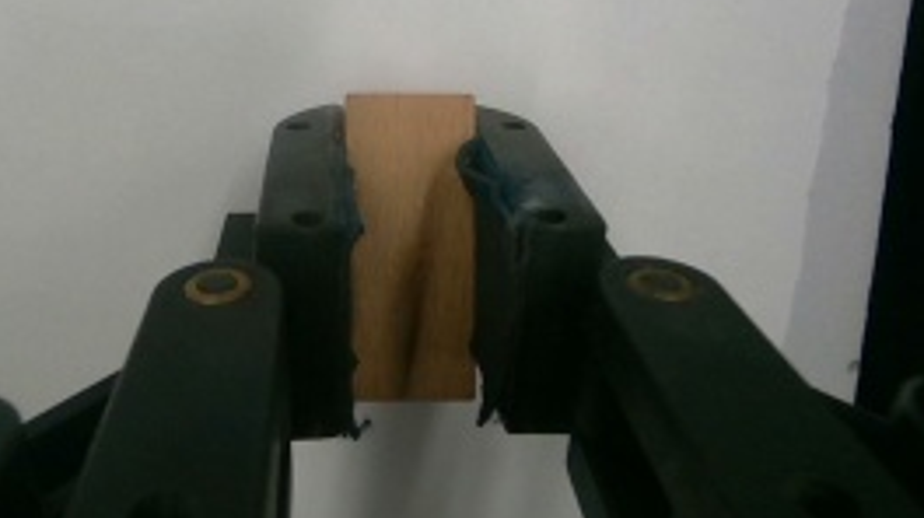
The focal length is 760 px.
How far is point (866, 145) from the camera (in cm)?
11.3
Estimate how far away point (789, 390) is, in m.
0.064
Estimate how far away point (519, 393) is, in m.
0.087
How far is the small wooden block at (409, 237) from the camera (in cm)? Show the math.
Real span ≈ 4.0 cm
Edge pixels: (409, 96), (409, 397)
Span in pixels = 397 − 96 = 301 px
Depth = focal length × real span / span in pixels = 760 × 4.0 / 301 = 10.1 cm
